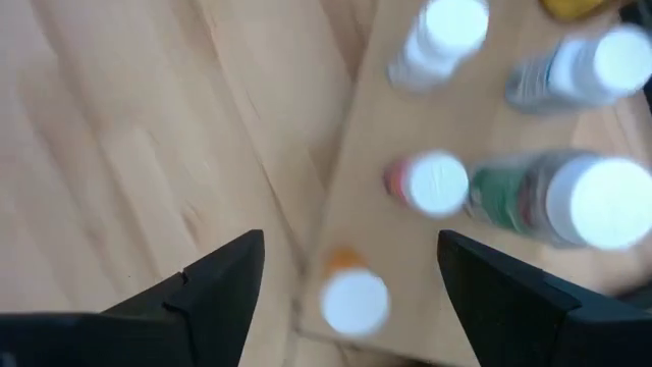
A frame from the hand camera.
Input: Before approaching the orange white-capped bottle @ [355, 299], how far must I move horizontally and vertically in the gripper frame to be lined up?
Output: 1.0 centimetres right / 8.4 centimetres down
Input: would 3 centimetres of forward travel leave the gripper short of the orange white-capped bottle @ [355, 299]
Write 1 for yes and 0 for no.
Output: 1
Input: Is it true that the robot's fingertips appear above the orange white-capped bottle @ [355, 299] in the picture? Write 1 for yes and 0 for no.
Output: 1
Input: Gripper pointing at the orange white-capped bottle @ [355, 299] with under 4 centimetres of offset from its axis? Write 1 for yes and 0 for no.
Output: 0
